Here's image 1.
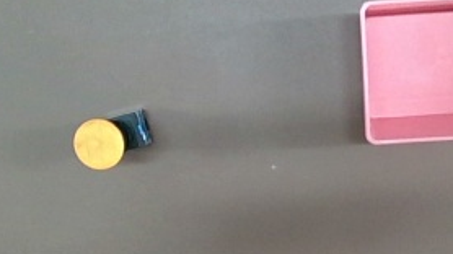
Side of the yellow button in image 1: left.
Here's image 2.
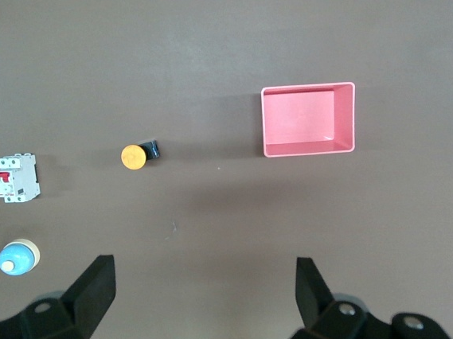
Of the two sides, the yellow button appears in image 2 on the left.
